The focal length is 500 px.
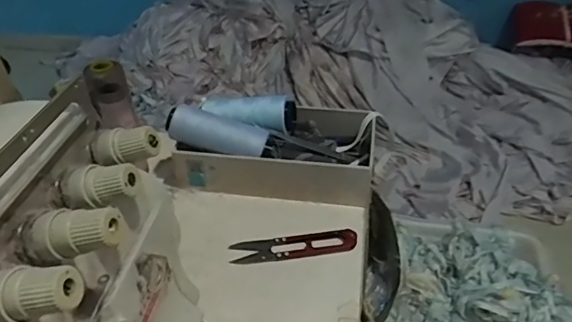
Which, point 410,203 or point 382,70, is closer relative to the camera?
point 410,203

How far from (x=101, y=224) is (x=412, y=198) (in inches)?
66.66

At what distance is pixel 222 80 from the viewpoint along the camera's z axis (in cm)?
210.7

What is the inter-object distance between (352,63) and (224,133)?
1.768 meters

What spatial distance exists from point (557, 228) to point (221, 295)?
1680mm

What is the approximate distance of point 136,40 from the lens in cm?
219.8

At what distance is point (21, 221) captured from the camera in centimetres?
22.1

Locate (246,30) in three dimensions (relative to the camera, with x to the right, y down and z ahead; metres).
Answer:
(-0.168, -0.559, 2.149)

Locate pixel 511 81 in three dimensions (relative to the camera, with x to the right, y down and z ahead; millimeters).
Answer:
(1166, -409, 2599)

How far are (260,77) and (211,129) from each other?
1.638 metres

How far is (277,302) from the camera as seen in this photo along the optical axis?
43.8 centimetres

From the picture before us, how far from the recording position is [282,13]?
7.222 ft

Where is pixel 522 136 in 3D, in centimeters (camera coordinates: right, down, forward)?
(100.7, -10.6, 214.3)

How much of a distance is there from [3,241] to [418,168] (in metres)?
1.852

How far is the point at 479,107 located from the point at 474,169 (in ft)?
1.595

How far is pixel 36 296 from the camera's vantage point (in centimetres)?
18.6

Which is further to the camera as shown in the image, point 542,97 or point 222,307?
point 542,97

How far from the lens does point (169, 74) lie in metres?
2.141

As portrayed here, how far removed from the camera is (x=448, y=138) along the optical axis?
6.965 feet

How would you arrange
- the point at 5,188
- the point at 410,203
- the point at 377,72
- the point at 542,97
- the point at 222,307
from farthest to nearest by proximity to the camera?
the point at 542,97 > the point at 377,72 > the point at 410,203 > the point at 222,307 > the point at 5,188

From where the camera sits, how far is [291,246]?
47.6 cm

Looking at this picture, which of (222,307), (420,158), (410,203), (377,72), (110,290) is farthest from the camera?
(377,72)
